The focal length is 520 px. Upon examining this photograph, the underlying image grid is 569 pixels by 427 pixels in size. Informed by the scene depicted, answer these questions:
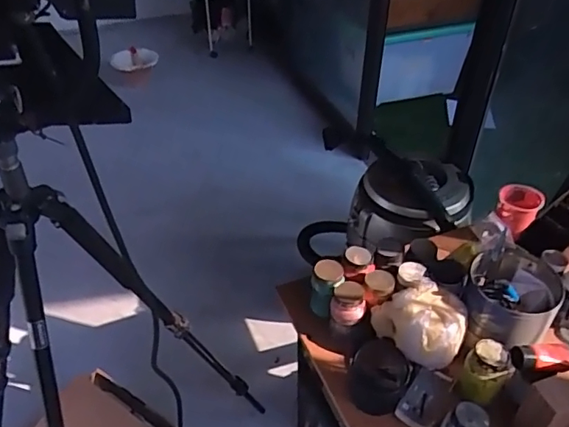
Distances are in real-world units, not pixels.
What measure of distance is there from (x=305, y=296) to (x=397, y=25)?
1.941 m

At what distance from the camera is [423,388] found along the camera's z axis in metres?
0.904

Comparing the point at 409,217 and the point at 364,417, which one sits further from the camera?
the point at 409,217

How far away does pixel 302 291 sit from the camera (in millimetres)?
1015

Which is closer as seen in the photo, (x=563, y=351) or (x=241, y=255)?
(x=563, y=351)

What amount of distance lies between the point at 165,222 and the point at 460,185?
3.824ft

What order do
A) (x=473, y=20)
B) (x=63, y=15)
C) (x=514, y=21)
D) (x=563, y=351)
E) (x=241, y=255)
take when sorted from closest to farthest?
(x=63, y=15), (x=563, y=351), (x=514, y=21), (x=241, y=255), (x=473, y=20)

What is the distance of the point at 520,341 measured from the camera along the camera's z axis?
84.3cm

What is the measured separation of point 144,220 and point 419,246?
128.4cm

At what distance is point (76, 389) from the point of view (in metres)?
1.219

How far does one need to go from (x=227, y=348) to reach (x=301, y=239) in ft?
1.365

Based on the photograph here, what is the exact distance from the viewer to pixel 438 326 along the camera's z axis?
85.6 centimetres

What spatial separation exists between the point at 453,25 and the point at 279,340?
5.784ft

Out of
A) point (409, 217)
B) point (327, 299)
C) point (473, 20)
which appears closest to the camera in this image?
point (327, 299)

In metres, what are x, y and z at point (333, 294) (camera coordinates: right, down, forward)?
(0.088, 0.146, 0.938)

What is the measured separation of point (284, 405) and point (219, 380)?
0.637 feet

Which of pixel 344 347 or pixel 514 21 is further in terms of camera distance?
pixel 514 21

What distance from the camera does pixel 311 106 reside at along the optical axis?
2270 millimetres

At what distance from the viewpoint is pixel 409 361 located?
92.0 cm

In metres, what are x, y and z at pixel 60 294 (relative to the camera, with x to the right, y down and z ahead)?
(-0.737, 0.265, 1.711)

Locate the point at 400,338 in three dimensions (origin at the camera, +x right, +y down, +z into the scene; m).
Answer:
(0.201, 0.217, 0.908)

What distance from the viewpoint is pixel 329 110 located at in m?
2.271

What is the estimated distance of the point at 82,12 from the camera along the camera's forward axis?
544 millimetres
